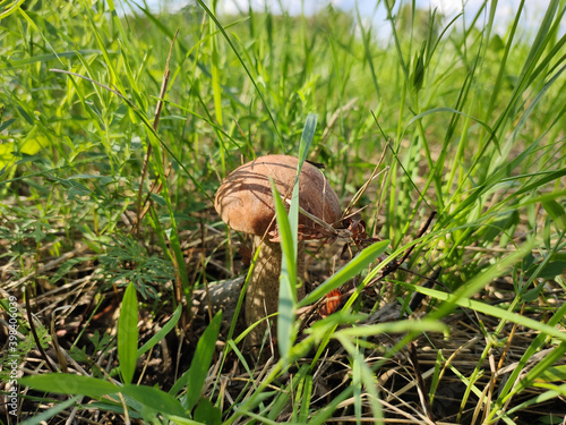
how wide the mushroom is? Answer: Roughly 7.9 centimeters.
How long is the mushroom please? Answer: Roughly 12.2 centimeters.
